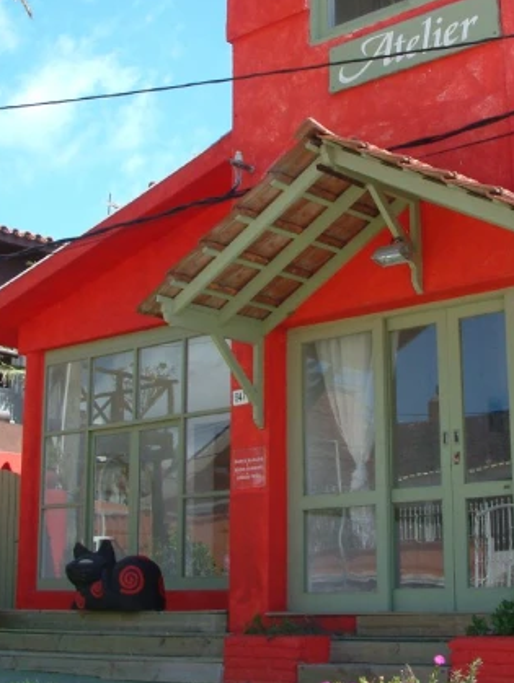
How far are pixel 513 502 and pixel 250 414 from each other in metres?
2.67

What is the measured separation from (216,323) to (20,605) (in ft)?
15.7

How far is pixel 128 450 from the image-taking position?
1301cm

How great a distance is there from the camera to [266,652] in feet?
31.4

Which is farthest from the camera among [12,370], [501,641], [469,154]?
[12,370]

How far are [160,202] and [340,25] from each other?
236 centimetres

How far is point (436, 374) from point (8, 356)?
41.1ft

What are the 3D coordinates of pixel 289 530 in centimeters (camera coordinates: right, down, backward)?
(28, 160, -1092)

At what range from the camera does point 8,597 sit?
1536 centimetres

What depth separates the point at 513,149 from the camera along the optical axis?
9.60m

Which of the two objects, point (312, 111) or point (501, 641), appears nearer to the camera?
point (501, 641)

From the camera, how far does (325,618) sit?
1034 centimetres

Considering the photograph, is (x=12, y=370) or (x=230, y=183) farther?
(x=12, y=370)

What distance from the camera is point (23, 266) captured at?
22.7 metres

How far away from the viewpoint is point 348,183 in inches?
385

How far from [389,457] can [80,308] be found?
453 centimetres

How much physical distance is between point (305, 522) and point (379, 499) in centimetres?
88

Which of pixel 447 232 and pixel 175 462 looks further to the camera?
pixel 175 462

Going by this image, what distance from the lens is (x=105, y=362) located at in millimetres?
13417

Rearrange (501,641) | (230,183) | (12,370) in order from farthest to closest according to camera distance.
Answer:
(12,370)
(230,183)
(501,641)

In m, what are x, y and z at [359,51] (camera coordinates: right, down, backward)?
(0.88, -2.48, -10.75)

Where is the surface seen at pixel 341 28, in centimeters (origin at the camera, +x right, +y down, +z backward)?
(74, -273, -1099)

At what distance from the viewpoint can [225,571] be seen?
11823 mm
